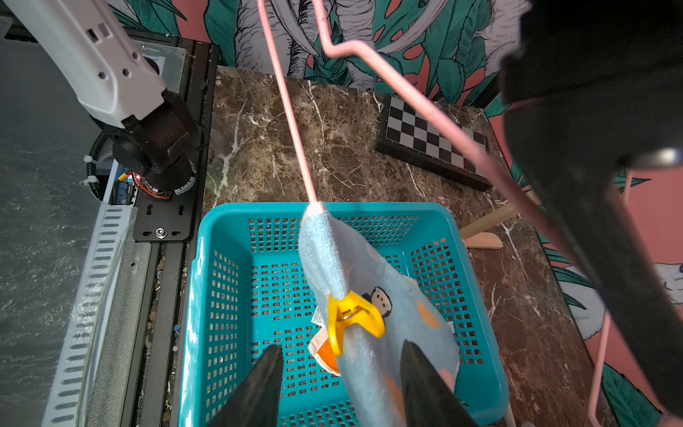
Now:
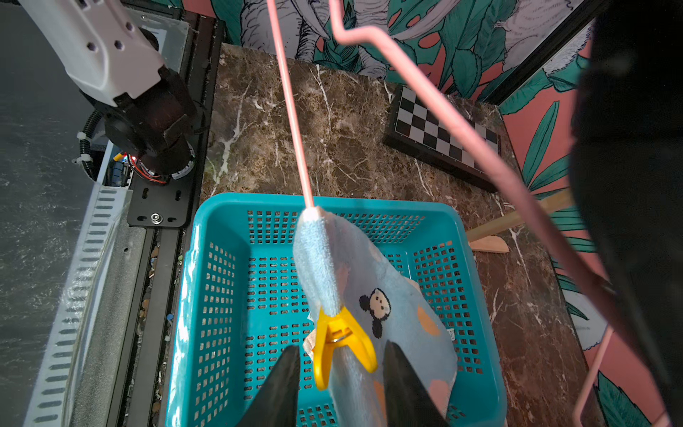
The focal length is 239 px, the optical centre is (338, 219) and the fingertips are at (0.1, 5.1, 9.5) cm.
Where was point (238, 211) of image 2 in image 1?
[240, 220]
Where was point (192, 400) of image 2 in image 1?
[203, 402]
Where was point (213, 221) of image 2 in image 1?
[217, 230]
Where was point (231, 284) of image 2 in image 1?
[235, 292]
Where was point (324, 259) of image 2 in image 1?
[330, 247]
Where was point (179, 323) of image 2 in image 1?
[188, 328]
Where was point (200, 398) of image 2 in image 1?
[210, 400]
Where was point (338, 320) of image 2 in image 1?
[347, 300]
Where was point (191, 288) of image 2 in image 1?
[198, 294]
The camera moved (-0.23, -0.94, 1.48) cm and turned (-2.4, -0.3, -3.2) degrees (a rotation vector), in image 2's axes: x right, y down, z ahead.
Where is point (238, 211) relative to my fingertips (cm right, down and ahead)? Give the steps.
In image 1: (240, 220)
Lens distortion: small
Without the rotation = (240, 220) rotated by (2.4, 0.3, 3.2) degrees = (242, 205)
Disparity in y = 205 - 211 = -6 px, too small to triangulate
Depth by eye: about 27.9 cm
Right of the camera = (x - centre x) * depth / focal length = (238 - 338) * 27.9 / 239 = -11.7 cm
Down from the camera = (y - centre y) * depth / focal length = (211 - 219) * 27.9 / 239 = -0.9 cm
From the fingertips = (right, down, depth) - fingertips = (-11.7, -0.9, 27.9) - (0.1, 5.1, 9.5) = (-11.8, -6.0, 18.4) cm
Between the fingers? no
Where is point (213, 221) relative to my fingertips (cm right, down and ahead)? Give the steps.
In image 1: (217, 230)
Lens distortion: small
Without the rotation = (217, 230) rotated by (2.4, 0.3, 3.2) degrees = (218, 213)
Disparity in y = 213 - 221 = -8 px, too small to triangulate
Depth by eye: about 26.3 cm
Right of the camera = (x - centre x) * depth / focal length = (213 - 338) * 26.3 / 239 = -13.8 cm
Down from the camera = (y - centre y) * depth / focal length = (221 - 219) * 26.3 / 239 = 0.2 cm
From the fingertips = (right, down, depth) - fingertips = (-13.8, 0.2, 26.3) - (0.1, 5.1, 9.5) = (-13.9, -4.9, 16.8) cm
Between the fingers? no
